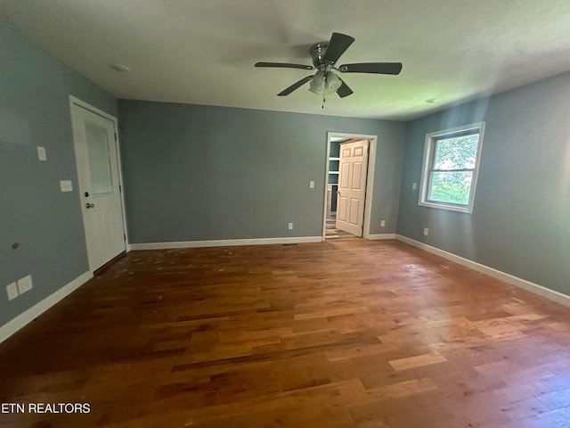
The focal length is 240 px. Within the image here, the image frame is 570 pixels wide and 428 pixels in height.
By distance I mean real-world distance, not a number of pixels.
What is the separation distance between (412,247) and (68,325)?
499cm

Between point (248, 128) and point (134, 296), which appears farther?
point (248, 128)

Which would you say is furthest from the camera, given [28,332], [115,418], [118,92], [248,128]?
[248,128]

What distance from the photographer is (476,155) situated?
3436 millimetres

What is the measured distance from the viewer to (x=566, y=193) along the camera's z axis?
8.34 ft

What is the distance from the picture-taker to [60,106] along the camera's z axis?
96.0 inches

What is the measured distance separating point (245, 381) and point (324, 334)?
0.74 metres

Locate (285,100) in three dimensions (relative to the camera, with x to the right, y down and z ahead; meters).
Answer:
(0.01, -1.72, 3.58)

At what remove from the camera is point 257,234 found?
4492mm

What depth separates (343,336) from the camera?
194 cm

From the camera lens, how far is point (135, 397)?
4.51ft

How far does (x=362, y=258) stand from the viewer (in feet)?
12.6

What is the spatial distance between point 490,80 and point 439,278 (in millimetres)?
2433

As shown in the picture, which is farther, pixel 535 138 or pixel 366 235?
pixel 366 235

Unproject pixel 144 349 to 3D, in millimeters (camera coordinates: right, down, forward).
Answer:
(-1043, 1004, 1763)

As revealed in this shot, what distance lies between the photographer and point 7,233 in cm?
187

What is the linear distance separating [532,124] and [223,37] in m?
3.55

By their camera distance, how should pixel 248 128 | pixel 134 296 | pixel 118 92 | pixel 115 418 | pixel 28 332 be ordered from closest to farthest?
pixel 115 418 → pixel 28 332 → pixel 134 296 → pixel 118 92 → pixel 248 128

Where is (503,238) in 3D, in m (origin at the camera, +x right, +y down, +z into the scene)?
(2.87, 0.32, 3.12)

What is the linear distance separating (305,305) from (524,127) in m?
3.38

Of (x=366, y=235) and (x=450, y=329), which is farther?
(x=366, y=235)

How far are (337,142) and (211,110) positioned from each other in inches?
164

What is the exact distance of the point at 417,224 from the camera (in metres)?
4.58
